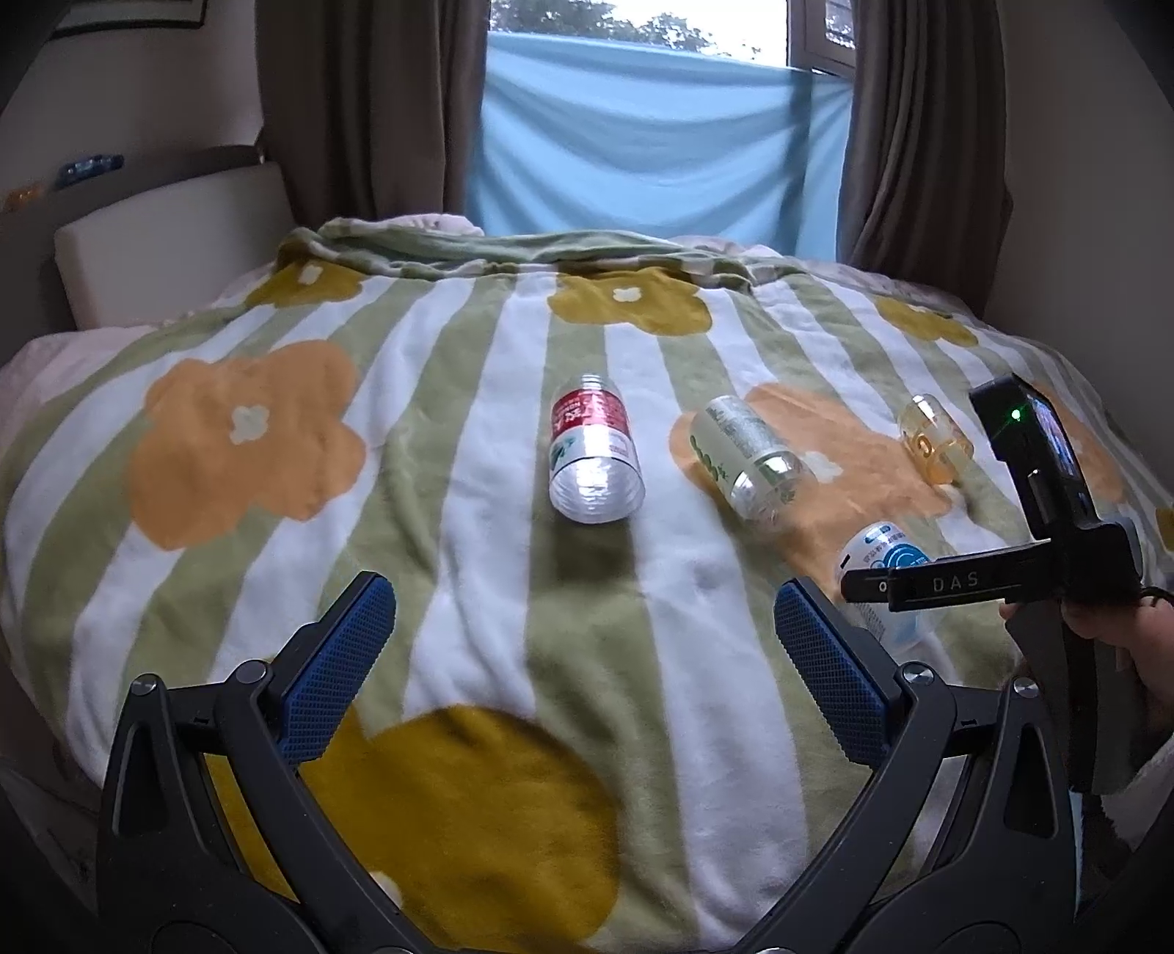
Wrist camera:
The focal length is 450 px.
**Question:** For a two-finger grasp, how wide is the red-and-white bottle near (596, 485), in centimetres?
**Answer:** My estimate is 6 cm.

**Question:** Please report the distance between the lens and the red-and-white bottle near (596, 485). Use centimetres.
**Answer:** 30 cm or so.

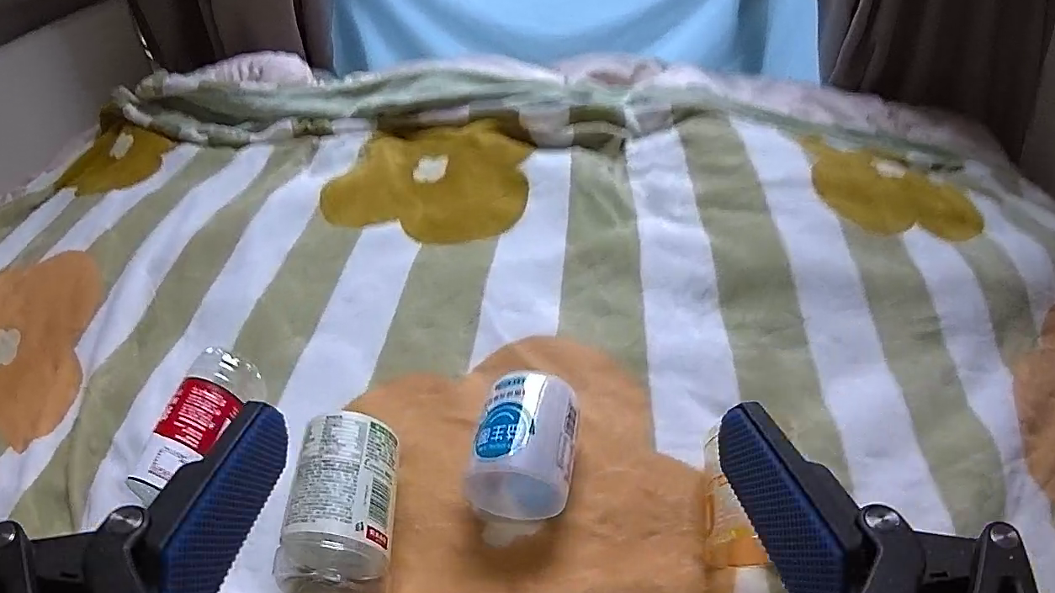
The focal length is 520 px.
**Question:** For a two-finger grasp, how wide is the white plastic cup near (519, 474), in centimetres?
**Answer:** My estimate is 6 cm.

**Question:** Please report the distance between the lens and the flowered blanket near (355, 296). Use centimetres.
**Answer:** 45 cm or so.

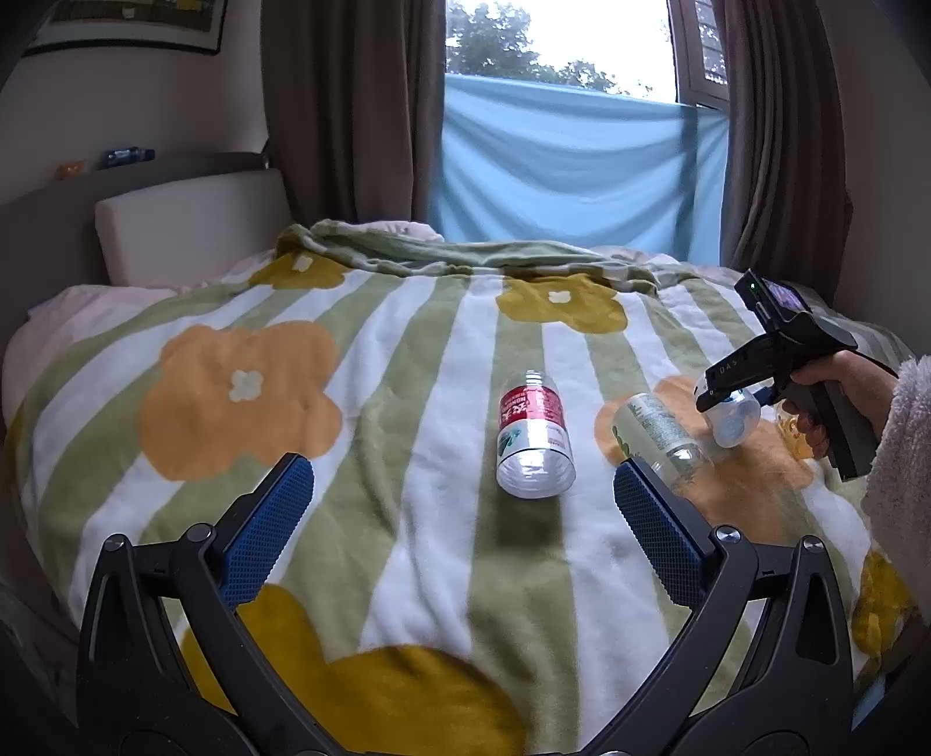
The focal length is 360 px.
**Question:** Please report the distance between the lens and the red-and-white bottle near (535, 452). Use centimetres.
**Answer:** 26 cm or so.

